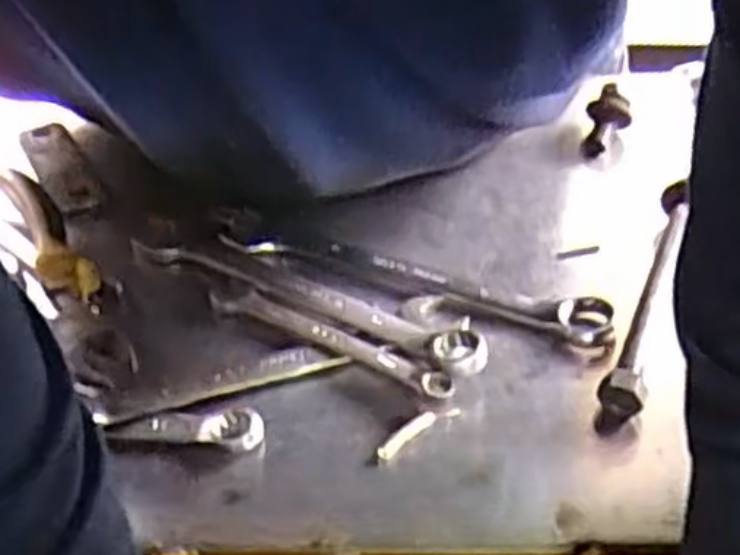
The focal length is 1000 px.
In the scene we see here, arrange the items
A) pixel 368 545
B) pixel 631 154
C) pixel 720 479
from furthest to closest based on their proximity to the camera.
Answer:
pixel 631 154 → pixel 368 545 → pixel 720 479

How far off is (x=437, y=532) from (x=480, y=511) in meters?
0.018

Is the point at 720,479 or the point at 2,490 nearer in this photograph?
the point at 2,490

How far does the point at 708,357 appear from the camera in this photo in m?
0.301

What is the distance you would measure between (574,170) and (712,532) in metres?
0.317

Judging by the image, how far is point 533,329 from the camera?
41.7 cm

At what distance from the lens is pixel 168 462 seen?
1.201ft

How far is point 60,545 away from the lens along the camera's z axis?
26.7cm

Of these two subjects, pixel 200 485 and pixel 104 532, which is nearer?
pixel 104 532

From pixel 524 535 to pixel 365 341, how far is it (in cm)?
10.2

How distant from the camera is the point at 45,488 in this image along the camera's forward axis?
0.265 metres

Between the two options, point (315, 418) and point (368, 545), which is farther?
point (315, 418)

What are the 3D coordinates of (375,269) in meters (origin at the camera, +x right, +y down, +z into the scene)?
(0.003, -0.004, 0.439)

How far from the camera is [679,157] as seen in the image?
0.564 metres

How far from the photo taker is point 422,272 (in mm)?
440

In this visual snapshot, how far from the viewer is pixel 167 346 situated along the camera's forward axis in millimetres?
411

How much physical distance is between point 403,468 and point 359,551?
3.8cm

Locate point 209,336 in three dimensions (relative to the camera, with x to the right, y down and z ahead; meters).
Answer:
(-0.066, 0.024, 0.413)

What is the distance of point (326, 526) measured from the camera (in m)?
0.347

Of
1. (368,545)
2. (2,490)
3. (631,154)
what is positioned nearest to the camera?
(2,490)

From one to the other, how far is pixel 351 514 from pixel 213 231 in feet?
0.558

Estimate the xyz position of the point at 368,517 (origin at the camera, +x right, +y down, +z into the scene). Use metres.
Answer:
(0.000, 0.084, 0.351)

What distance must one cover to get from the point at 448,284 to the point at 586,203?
17.6 centimetres
